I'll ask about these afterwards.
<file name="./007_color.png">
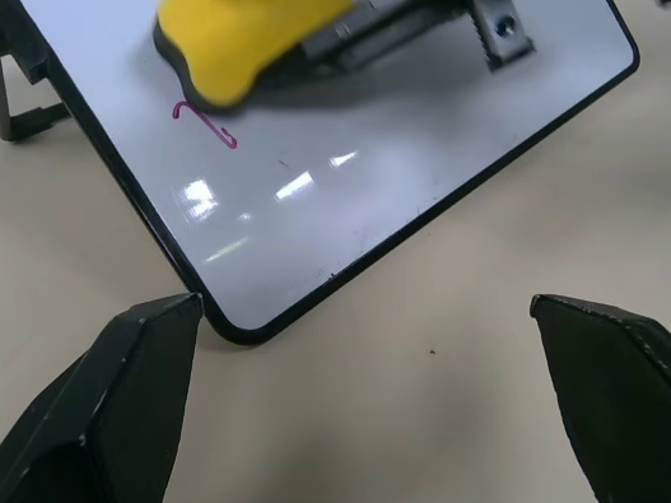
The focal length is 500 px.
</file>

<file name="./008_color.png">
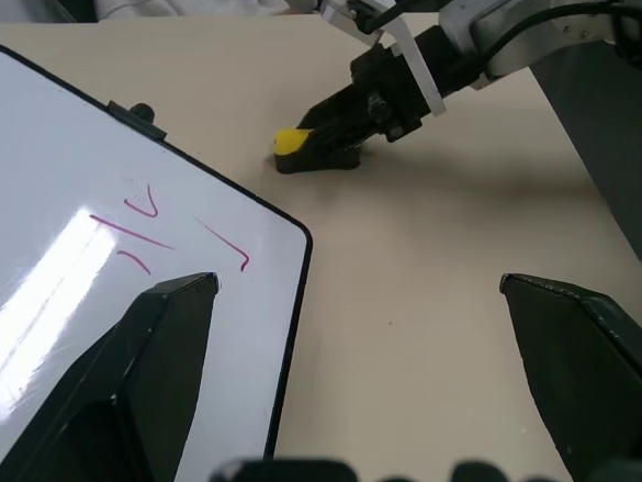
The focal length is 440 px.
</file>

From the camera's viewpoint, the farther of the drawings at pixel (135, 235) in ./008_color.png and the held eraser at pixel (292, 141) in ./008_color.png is the held eraser.
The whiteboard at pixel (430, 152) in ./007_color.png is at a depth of 19.6 cm.
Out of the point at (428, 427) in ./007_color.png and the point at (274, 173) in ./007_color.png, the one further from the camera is the point at (274, 173) in ./007_color.png.
